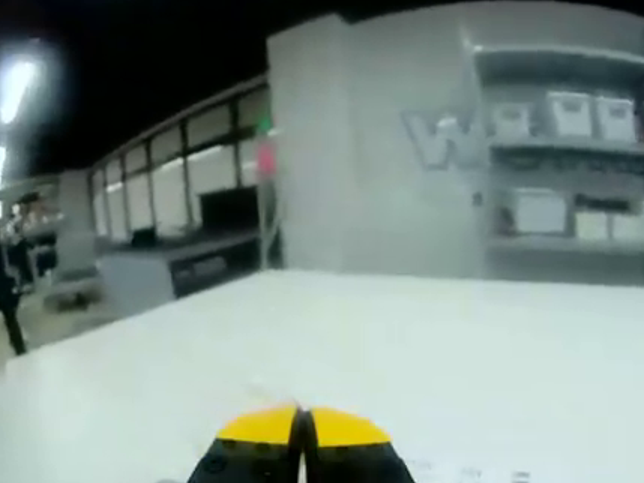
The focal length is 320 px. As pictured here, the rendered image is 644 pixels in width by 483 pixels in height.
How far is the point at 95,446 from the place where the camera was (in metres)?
0.20

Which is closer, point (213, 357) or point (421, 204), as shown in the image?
point (213, 357)

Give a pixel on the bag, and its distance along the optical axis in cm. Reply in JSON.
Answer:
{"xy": [482, 482], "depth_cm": 16.7}

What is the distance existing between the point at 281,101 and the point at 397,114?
124.8 cm

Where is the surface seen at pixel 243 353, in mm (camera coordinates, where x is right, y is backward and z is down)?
(-113, -434, 164)

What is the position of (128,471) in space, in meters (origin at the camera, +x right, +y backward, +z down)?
(-0.165, -0.182, 0.201)

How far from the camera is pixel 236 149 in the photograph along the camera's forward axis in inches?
152.79

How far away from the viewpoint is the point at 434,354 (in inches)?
15.20

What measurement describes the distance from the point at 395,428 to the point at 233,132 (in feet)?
13.59

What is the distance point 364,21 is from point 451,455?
3472 mm

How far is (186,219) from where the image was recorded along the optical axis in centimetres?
428.7

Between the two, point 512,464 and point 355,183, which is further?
point 355,183

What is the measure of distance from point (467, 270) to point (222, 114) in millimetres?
3494

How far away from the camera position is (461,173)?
259.1cm

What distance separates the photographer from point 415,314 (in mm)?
542

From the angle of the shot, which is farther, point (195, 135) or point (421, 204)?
point (195, 135)

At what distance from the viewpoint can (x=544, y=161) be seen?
6.590 ft

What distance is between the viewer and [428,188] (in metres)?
2.74
